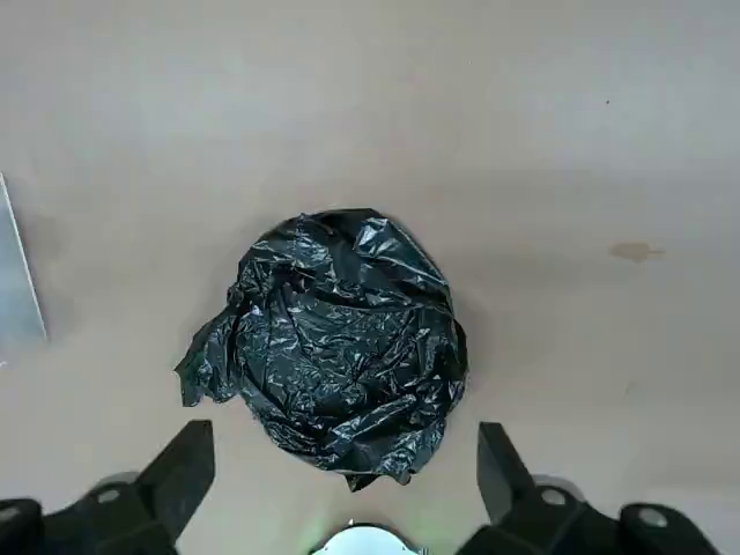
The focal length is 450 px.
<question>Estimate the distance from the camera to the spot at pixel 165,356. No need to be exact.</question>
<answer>64 cm</answer>
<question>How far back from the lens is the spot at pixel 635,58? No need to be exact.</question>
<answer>52 cm</answer>
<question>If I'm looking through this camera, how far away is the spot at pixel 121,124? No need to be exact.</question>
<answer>54 cm</answer>
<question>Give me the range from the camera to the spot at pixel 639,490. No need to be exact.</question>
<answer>70 cm</answer>
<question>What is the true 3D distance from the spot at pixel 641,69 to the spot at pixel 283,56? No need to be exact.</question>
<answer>42 cm</answer>
